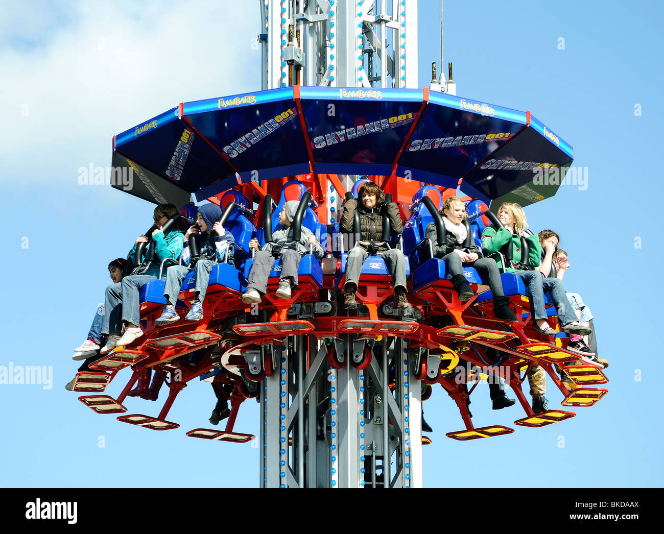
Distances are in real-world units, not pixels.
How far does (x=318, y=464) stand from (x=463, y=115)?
610cm

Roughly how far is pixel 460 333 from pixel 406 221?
2419 millimetres

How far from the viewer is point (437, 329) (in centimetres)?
1816

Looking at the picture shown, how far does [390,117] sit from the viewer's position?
17.5m

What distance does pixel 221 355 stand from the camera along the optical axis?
20.0 metres

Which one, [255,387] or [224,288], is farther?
[255,387]

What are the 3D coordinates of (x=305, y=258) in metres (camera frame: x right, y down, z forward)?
(-0.37, -0.13, 16.61)

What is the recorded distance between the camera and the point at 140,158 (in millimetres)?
19234

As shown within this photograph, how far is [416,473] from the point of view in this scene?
18812 mm

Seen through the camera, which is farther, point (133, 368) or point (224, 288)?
point (133, 368)

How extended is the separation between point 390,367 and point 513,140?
4586mm

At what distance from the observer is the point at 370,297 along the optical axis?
17.0 metres

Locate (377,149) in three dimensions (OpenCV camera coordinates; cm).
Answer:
(70, -183, 1841)

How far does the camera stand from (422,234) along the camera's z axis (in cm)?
1745

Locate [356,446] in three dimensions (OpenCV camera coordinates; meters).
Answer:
(0.38, 2.83, 18.55)

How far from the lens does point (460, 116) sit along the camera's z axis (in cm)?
1755

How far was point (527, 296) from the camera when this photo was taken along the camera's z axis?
17219 mm

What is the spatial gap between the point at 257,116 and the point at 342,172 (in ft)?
6.63

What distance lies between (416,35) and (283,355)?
19.8ft

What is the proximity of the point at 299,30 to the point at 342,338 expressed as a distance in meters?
5.39
